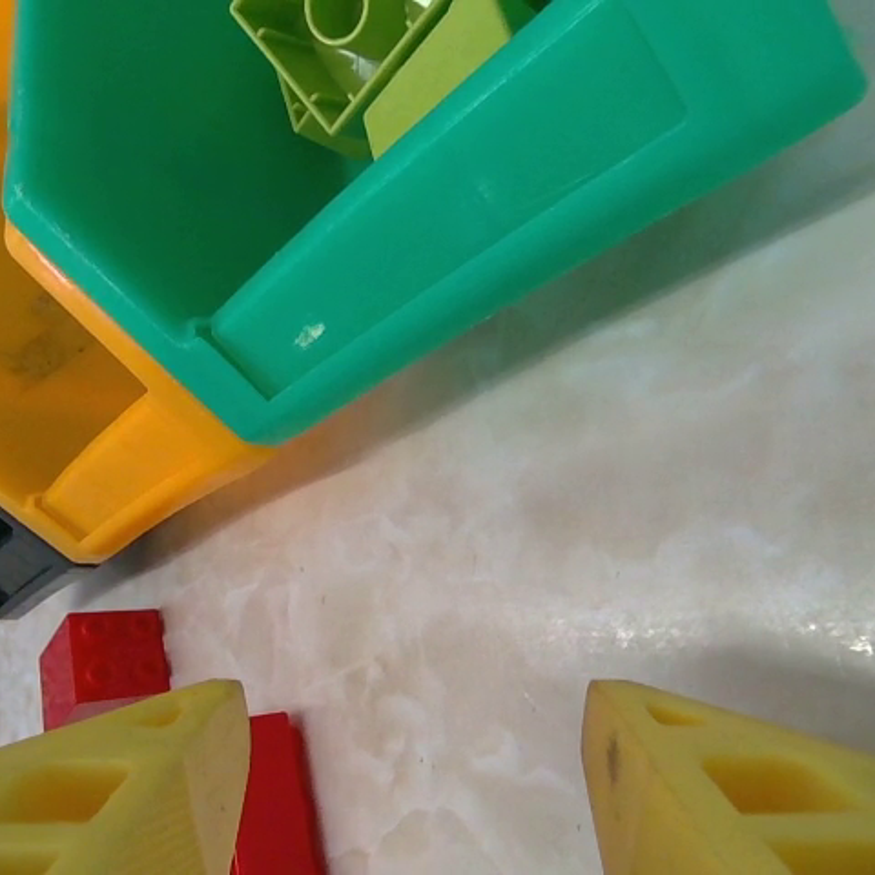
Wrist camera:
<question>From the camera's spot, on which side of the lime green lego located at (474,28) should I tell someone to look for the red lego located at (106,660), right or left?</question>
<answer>Left</answer>
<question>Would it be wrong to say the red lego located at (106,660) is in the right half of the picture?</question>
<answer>Yes</answer>
